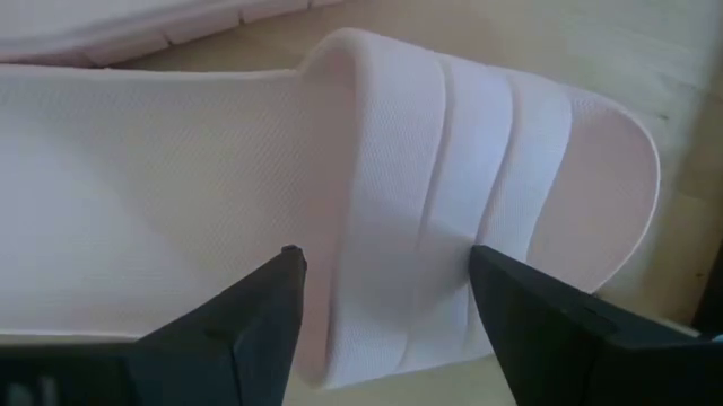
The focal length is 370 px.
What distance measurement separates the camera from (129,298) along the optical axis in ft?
0.41

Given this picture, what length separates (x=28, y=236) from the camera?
0.12 meters

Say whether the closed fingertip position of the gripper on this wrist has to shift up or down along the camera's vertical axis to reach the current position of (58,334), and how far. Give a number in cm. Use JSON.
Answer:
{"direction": "down", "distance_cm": 2.7}

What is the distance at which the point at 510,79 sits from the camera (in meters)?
0.11

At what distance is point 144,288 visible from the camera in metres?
0.12

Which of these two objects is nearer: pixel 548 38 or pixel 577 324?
pixel 577 324

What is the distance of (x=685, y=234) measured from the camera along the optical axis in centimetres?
16.2

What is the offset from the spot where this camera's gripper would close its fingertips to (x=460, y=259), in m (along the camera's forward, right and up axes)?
(0.001, 0.019, 0.001)

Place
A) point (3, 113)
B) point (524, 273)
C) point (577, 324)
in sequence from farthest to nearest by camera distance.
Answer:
point (3, 113) → point (524, 273) → point (577, 324)

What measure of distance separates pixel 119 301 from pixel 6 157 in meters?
0.06

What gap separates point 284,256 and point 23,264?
95 mm

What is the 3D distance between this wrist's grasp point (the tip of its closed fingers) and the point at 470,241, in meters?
0.02

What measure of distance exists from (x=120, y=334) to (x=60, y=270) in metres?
0.03

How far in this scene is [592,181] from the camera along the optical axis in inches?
5.66

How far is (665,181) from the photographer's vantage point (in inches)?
6.24

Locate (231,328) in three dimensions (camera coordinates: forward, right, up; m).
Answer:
(0.056, -0.020, -0.020)

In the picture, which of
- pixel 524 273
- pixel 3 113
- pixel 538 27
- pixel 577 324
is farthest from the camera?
pixel 538 27

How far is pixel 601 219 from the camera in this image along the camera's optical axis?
0.480 feet

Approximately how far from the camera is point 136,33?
0.365 feet

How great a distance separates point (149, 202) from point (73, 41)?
0.05 metres

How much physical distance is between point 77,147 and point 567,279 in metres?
0.18

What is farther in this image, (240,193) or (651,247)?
(651,247)

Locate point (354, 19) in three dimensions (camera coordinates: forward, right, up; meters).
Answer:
(0.134, -0.003, 0.068)

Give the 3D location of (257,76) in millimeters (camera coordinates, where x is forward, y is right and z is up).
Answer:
(119, -34, 41)

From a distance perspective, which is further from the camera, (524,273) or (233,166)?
(233,166)

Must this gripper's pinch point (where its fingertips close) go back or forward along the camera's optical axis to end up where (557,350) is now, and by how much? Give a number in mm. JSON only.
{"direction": "back", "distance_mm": 39}

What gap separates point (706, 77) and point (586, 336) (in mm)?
165
